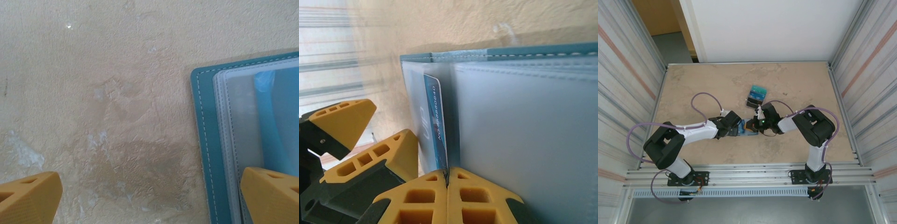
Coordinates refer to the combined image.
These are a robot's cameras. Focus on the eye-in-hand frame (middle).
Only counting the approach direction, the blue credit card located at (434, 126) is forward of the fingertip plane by 0.025 m.
